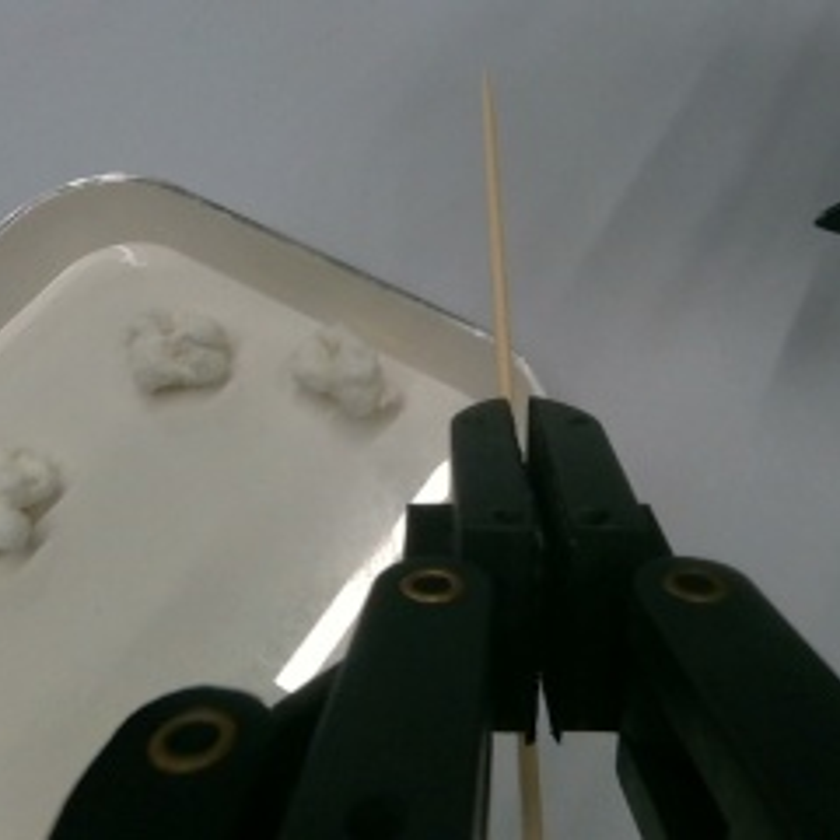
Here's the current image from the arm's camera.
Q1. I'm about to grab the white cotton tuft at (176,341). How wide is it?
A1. 2.3 cm.

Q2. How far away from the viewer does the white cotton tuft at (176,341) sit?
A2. 18.0 cm.

